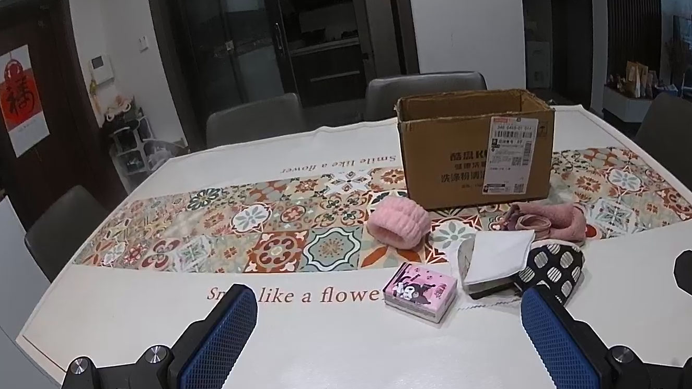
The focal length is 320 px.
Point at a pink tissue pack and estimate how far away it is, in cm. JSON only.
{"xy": [419, 291], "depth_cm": 34.6}
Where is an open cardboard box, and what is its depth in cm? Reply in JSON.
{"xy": [475, 152], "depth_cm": 45.3}
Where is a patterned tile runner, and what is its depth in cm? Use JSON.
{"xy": [267, 233], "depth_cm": 52.5}
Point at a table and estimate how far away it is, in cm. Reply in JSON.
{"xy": [339, 384], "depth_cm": 28.5}
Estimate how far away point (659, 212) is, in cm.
40.5
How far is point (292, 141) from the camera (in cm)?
89.0
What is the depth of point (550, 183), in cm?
52.8
